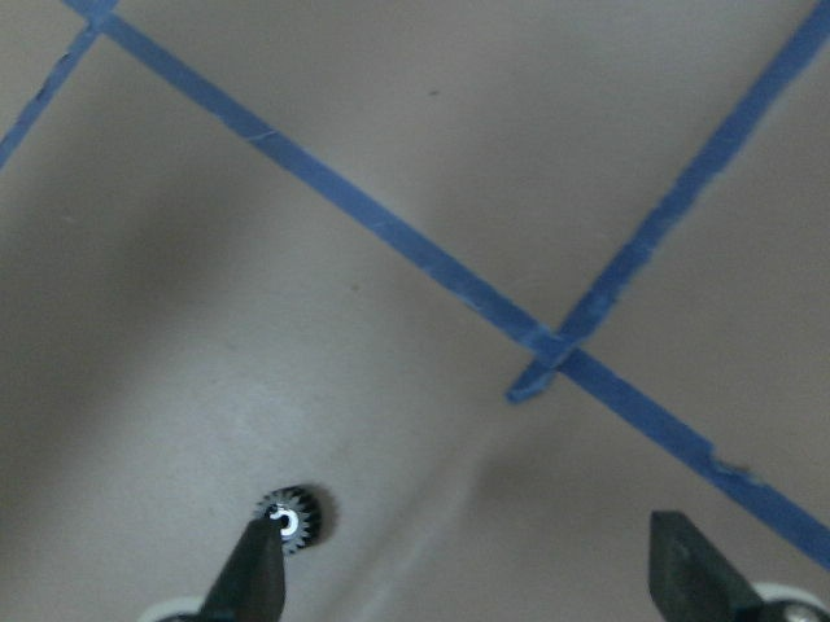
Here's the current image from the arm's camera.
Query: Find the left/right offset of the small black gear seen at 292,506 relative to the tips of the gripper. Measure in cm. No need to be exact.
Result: Left 6 cm.
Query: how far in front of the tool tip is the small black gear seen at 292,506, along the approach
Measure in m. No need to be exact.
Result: Approx. 0.05 m.
